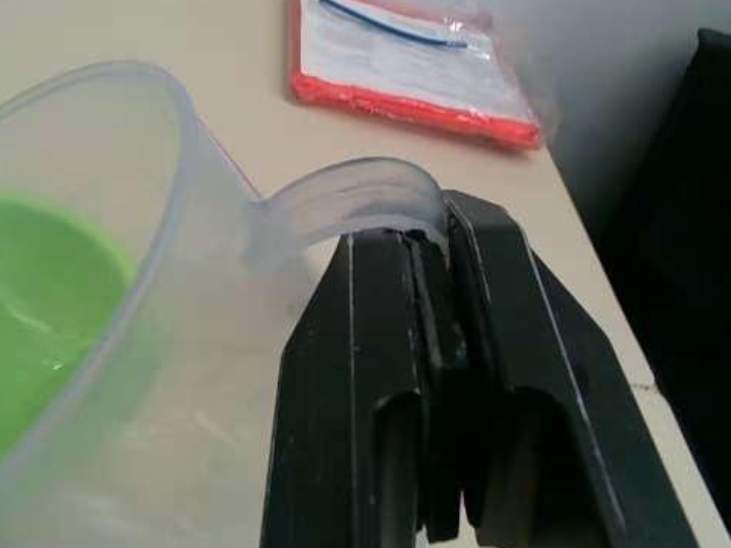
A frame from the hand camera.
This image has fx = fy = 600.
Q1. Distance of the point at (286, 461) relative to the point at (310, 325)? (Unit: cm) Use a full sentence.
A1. The Euclidean distance from the point at (310, 325) to the point at (286, 461) measures 1.4 cm.

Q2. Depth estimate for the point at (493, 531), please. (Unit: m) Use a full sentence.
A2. The point at (493, 531) appears at a camera distance of 0.067 m.

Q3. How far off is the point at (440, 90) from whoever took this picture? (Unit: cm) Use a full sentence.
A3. The distance between the lens and the point at (440, 90) is 50.4 cm.

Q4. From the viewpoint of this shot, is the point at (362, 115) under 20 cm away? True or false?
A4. false

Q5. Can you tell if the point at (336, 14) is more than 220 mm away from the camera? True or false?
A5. true

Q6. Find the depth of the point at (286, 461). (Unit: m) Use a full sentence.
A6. The estimated depth of the point at (286, 461) from the camera is 0.061 m.

